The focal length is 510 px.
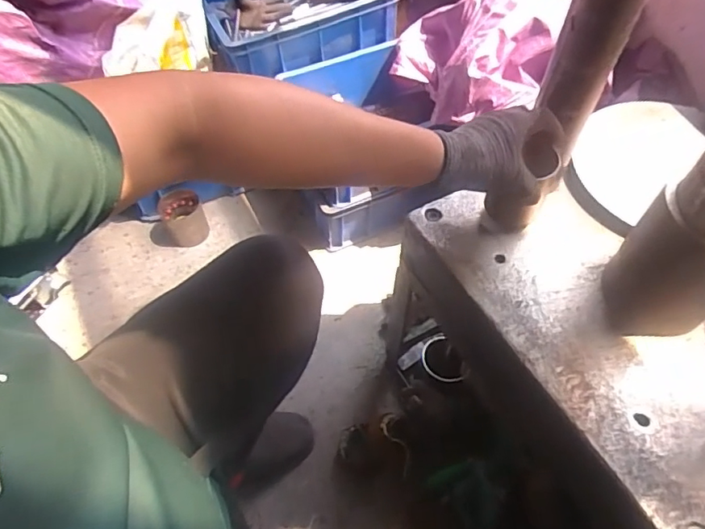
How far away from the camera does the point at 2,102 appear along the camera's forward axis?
0.304 meters

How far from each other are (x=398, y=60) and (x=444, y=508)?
83.3 cm

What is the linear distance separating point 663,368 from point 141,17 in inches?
40.12

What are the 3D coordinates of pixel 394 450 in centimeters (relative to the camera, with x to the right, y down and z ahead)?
(7.0, 31.6, 87.0)

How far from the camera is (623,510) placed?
2.370 ft

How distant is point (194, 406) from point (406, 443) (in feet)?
1.509

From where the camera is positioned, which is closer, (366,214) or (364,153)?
(364,153)

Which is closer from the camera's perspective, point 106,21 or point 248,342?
point 248,342

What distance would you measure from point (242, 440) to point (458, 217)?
0.376 meters

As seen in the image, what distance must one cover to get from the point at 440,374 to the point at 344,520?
0.289 metres

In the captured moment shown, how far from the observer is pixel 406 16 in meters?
1.306

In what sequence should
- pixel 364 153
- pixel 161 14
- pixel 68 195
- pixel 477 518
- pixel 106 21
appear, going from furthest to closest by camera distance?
pixel 161 14
pixel 106 21
pixel 477 518
pixel 364 153
pixel 68 195

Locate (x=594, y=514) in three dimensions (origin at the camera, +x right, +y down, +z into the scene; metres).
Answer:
(0.350, 0.361, 0.740)

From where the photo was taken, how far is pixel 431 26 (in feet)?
3.457

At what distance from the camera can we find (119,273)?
1134 millimetres

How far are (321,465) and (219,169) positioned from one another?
63.2 centimetres

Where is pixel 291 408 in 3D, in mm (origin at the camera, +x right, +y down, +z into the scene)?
(-114, 270, 962)

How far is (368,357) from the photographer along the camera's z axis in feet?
3.321

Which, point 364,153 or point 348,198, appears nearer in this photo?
point 364,153

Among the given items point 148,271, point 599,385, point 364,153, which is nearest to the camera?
point 364,153

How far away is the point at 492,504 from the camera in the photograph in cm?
80.7

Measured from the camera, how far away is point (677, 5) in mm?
966

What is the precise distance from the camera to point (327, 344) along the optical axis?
1037 mm
